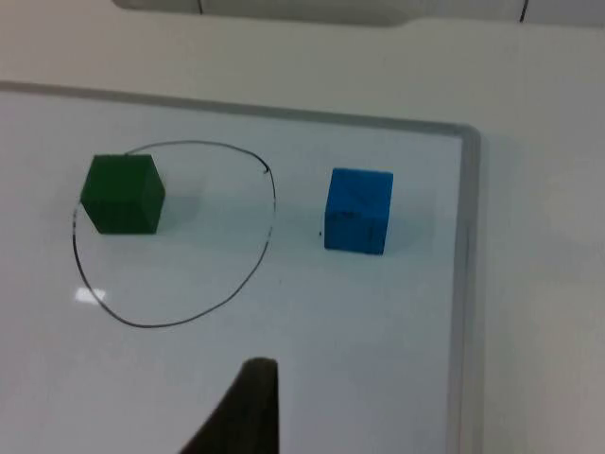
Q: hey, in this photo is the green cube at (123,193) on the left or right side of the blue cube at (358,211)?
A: left
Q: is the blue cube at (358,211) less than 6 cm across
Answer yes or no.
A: yes
